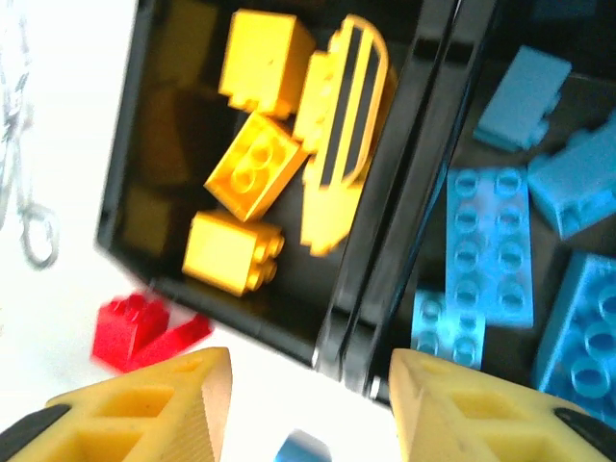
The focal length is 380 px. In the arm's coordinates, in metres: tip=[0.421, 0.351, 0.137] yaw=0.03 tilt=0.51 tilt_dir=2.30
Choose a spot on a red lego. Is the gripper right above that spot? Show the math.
Red lego: pixel (133, 339)
Where the gripper would land: (349, 320)
Gap right in the picture ≈ -0.147 m
Gap up in the picture ≈ -0.046 m
Picture right, in the arm's axes = (cos(yaw), sin(yaw)) = (cos(0.03), sin(0.03)) = (1.000, 0.030)
Picture up, in the arm's axes = (-sin(yaw), cos(yaw)) = (-0.030, 1.000)
Move = gap right × picture right + gap up × picture up = -0.147 × (1.000, 0.030) + (-0.046) × (-0.030, 1.000) = (-0.146, -0.050) m
Target = tip + move = (0.421, 0.351) + (-0.146, -0.050) = (0.275, 0.301) m
Distance to move = √((-0.146)² + (-0.050)²) = 0.154 m
Lined up (within 0.02 m)? 0.154 ≥ 0.02, so no
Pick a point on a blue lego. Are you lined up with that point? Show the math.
Blue lego: pixel (512, 124)
Where the gripper would land: (349, 320)
Gap right in the picture ≈ 0.053 m
Gap up in the picture ≈ 0.070 m
Picture right, in the arm's axes = (cos(yaw), sin(yaw)) = (cos(0.03), sin(0.03)) = (1.000, 0.030)
Picture up, in the arm's axes = (-sin(yaw), cos(yaw)) = (-0.030, 1.000)
Move = gap right × picture right + gap up × picture up = 0.053 × (1.000, 0.030) + 0.070 × (-0.030, 1.000) = (0.051, 0.072) m
Target = tip + move = (0.421, 0.351) + (0.051, 0.072) = (0.472, 0.423) m
Distance to move = √(0.051² + 0.072²) = 0.088 m
Lined up (within 0.02 m)? 0.088 ≥ 0.02, so no
